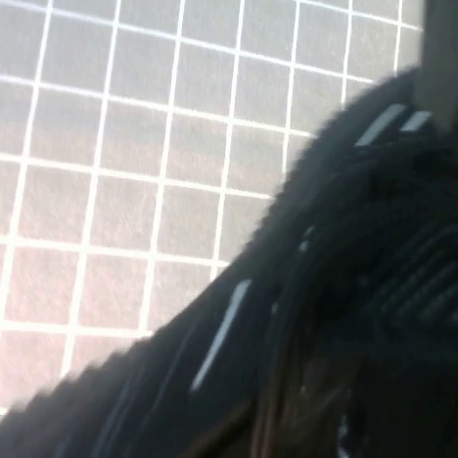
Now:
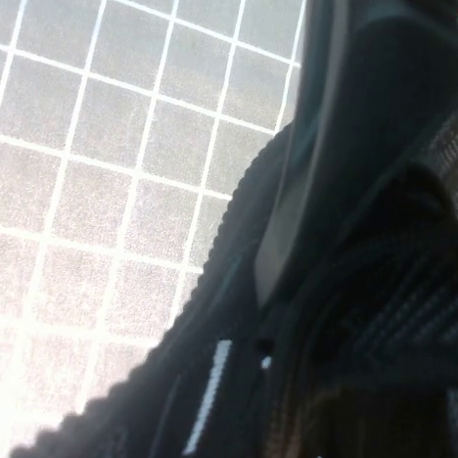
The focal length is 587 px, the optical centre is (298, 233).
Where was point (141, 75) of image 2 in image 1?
[148, 165]
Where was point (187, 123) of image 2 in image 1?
[195, 203]
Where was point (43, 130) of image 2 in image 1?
[61, 230]
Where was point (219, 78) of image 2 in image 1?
[221, 156]
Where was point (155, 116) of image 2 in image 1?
[164, 201]
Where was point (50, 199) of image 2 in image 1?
[74, 294]
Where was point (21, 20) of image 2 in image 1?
[30, 131]
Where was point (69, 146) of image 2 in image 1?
[87, 241]
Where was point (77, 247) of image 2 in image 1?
[104, 336]
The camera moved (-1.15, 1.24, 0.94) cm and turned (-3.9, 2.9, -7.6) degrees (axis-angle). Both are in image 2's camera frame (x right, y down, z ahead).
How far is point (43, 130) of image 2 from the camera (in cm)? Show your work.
Same point in image 1: (61, 230)
Lens distortion: small
Corrected for the turn = (61, 230) rotated by (3.9, -2.9, 7.6) degrees = (30, 155)
Parallax in y = 155 - 130 = 25 px
Pixels from centre = 155 - 233 = -78 px
Depth = (focal length × move down - pixels from centre × move ahead) / parallax = (587 × 1.24 - (-78) × 0.94) / 25 = (727.88 - (-73.32)) / 25 = 801.2 / 25 = 32.0 cm
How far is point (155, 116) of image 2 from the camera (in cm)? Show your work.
Same point in image 1: (164, 201)
Lens distortion: small
Corrected for the turn = (164, 201) rotated by (3.9, -2.9, 7.6) degrees = (140, 140)
Parallax in y = 140 - 116 = 24 px
Pixels from centre = 140 - 233 = -93 px
Depth = (focal length × move down - pixels from centre × move ahead) / parallax = (587 × 1.24 - (-93) × 0.94) / 24 = (727.88 - (-87.42)) / 24 = 815.3 / 24 = 34.0 cm
